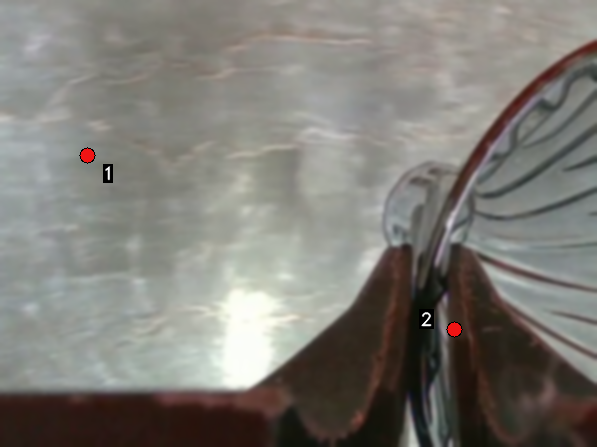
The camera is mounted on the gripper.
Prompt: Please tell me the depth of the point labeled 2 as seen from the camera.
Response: approximately 0.097 m

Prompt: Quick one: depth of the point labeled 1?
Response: approximately 0.220 m

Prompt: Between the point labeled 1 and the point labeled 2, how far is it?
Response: approximately 0.151 m

